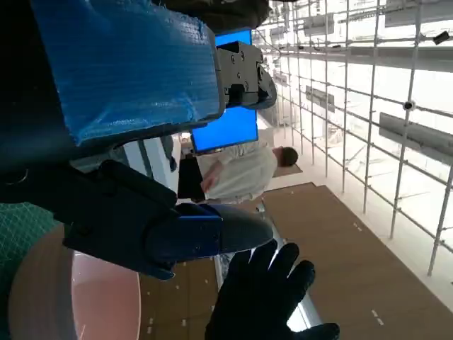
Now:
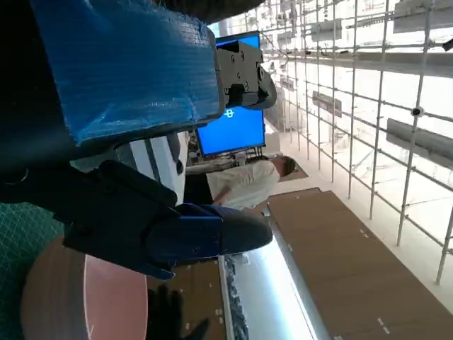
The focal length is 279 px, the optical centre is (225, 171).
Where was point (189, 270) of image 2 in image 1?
[185, 267]
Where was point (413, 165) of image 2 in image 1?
[405, 158]
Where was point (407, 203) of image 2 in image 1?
[399, 196]
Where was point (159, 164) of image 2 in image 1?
[152, 161]
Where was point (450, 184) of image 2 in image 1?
[442, 177]
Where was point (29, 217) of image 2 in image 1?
[15, 216]
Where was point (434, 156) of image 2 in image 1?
[425, 150]
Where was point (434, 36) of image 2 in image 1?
[425, 30]
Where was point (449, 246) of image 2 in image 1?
[441, 238]
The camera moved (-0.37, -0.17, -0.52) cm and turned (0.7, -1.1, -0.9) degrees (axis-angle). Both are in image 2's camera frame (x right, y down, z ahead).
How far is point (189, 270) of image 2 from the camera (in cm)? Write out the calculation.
Match in image 1: (185, 267)
Lens distortion: small
Corrected for the turn = (185, 267) rotated by (-0.7, 1.1, 0.9) degrees = (189, 270)
Shift in x = 189 - 189 = 0 px, too small to triangulate
Depth ≈ 256.1 cm
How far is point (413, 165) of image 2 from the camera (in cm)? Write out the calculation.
Match in image 1: (405, 158)
Lens distortion: small
Corrected for the turn = (405, 158) rotated by (-0.7, 1.1, 0.9) degrees = (413, 164)
Shift in y = 164 - 165 = -1 px, too small to triangulate
Depth ≈ 263.4 cm
